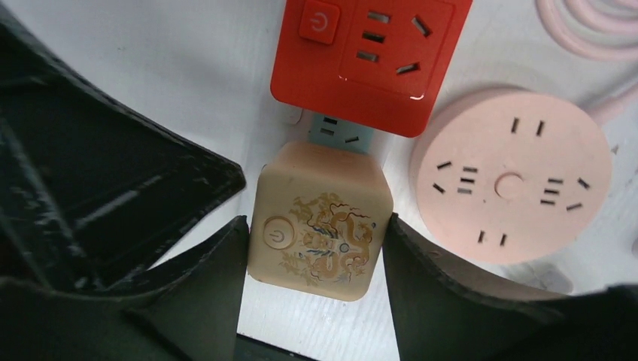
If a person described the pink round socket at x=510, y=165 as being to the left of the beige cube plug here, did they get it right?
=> no
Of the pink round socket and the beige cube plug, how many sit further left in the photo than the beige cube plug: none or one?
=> none
